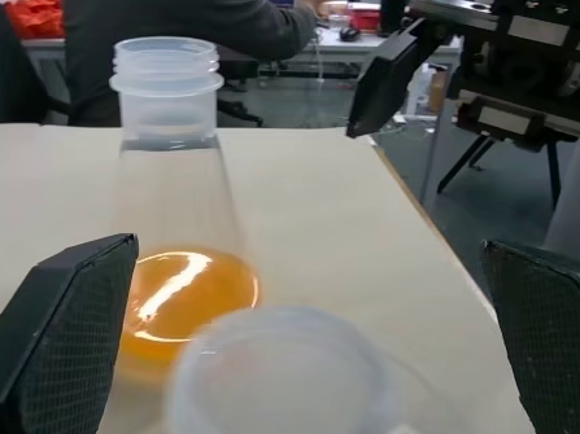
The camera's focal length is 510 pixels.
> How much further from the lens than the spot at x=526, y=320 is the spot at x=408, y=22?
about 13.1 cm
